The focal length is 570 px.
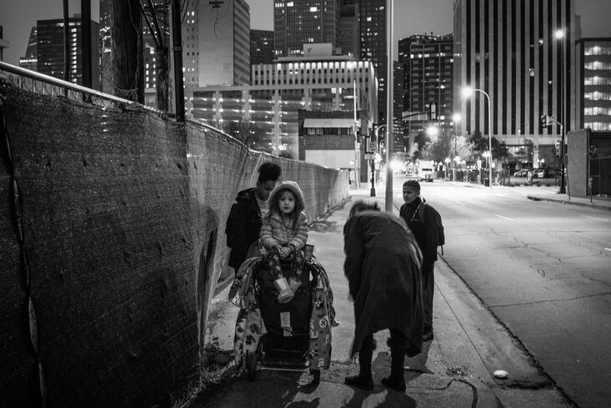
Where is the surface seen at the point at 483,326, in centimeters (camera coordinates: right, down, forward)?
(227, 156, 726)

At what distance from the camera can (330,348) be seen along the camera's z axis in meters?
4.59

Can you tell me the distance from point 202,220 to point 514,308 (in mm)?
4965

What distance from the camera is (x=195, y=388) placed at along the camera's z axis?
440cm

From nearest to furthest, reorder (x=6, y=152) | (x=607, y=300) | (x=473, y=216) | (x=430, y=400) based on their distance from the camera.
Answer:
(x=6, y=152), (x=430, y=400), (x=607, y=300), (x=473, y=216)

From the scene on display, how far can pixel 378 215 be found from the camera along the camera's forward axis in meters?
4.69

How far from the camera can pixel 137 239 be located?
351cm

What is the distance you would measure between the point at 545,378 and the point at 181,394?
132 inches

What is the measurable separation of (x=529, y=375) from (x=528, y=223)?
600 inches

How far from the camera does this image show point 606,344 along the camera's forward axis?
6162mm

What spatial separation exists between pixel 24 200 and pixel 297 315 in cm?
257

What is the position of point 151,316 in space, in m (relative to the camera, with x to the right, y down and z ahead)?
(-1.00, 0.73, 3.68)

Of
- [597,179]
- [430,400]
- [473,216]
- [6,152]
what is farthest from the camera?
[597,179]

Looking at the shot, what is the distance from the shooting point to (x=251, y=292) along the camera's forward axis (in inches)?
178

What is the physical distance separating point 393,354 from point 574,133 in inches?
1643

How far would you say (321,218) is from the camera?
22.0 metres

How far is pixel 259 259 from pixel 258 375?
42.2 inches

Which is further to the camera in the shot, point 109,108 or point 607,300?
point 607,300

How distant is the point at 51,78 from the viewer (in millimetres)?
2820

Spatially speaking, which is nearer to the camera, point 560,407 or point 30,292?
point 30,292

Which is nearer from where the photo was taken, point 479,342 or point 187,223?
point 187,223

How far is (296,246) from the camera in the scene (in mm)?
4482

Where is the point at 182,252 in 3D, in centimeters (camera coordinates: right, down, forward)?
(-94, 37, 431)
